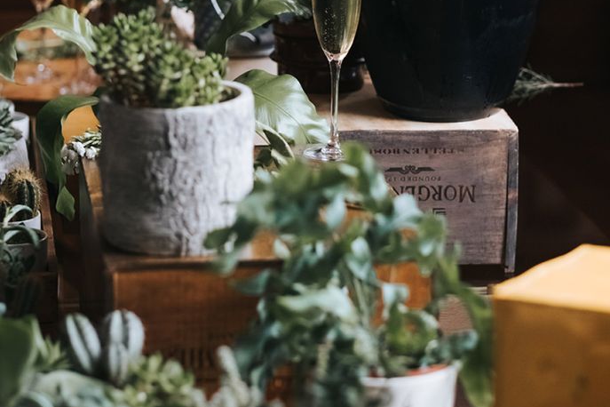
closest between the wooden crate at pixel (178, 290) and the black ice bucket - the wooden crate
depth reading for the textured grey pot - 1.6m
